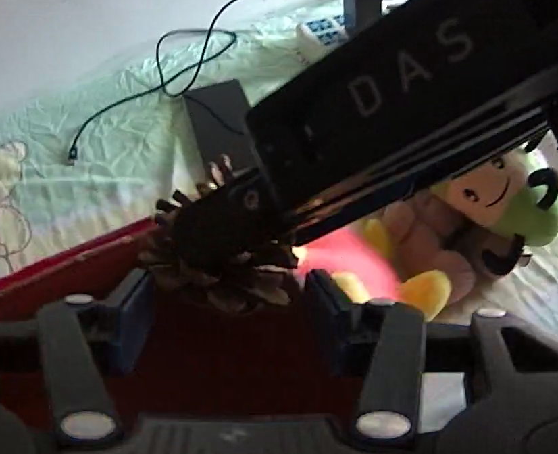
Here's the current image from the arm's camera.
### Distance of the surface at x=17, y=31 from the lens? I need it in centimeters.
54 cm

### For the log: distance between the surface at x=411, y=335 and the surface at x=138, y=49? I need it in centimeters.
65 cm

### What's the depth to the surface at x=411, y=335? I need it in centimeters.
9 cm

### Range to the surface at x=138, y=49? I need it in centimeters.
64 cm

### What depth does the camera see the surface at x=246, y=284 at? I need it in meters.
0.14 m

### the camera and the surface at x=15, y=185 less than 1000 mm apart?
yep

